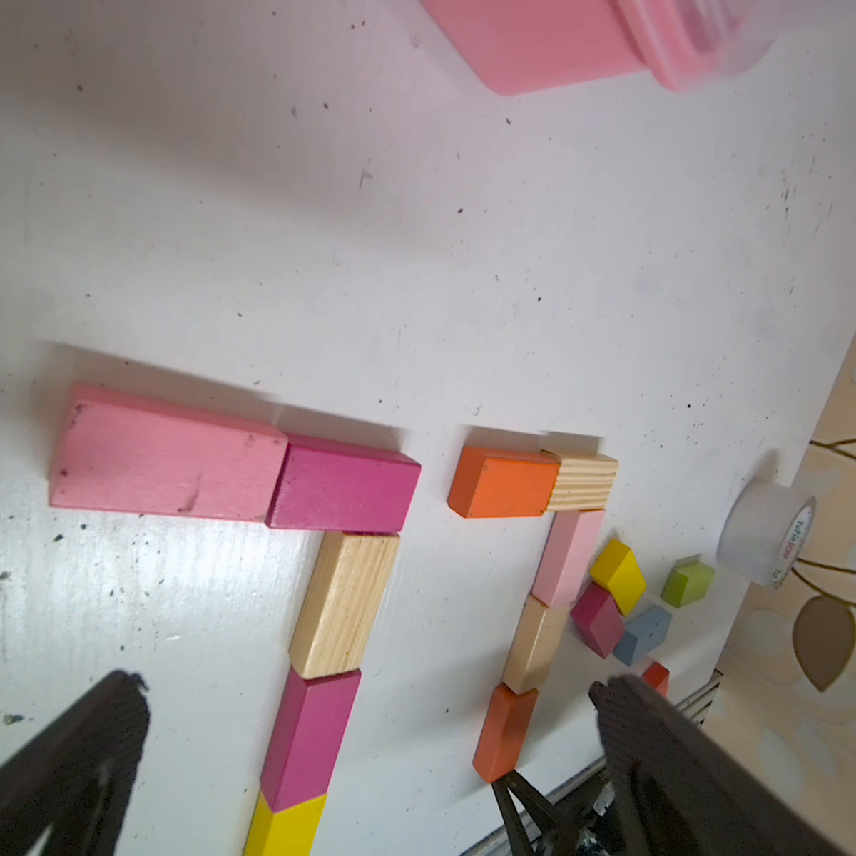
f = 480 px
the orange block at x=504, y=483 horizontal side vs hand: right
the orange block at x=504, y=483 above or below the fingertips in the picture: above
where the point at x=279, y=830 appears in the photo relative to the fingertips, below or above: below
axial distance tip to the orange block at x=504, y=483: 12.9 centimetres
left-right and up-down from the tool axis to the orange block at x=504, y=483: right by 6.0 centimetres; down by 3.6 centimetres
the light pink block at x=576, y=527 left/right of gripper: right
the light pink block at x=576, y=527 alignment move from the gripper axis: right by 11.7 centimetres; down by 8.7 centimetres
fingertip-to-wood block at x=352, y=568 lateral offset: left by 1.0 centimetres
